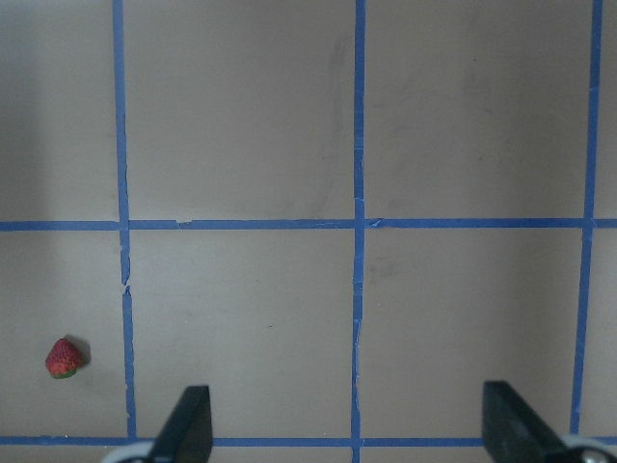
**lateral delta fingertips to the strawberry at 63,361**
Left: 26.5 cm

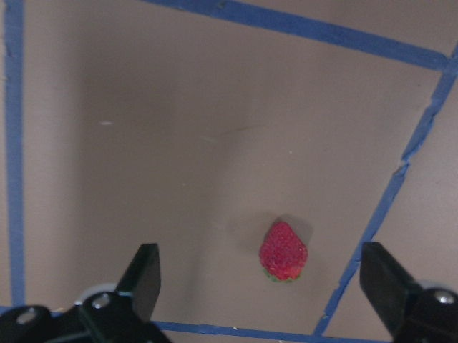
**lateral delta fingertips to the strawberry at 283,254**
Right: 1.8 cm

